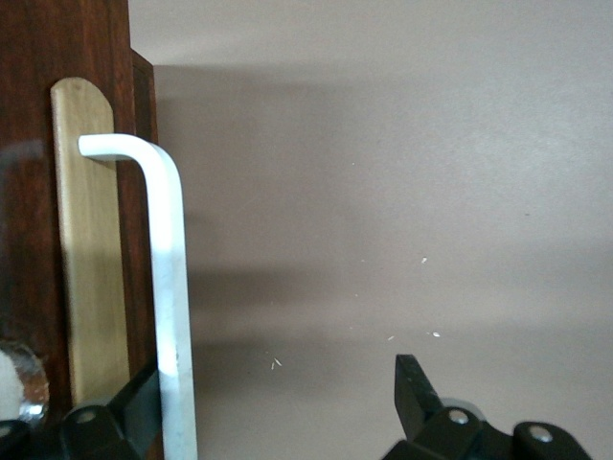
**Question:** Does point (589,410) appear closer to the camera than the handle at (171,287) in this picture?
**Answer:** nope

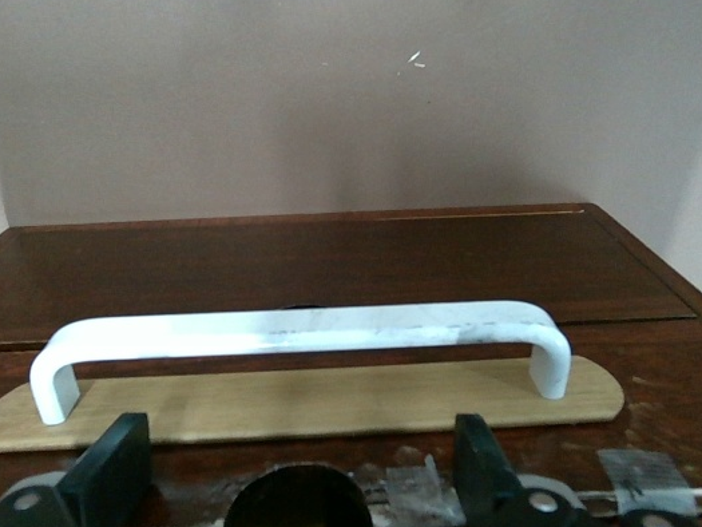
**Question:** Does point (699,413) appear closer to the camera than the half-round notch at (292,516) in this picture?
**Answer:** nope

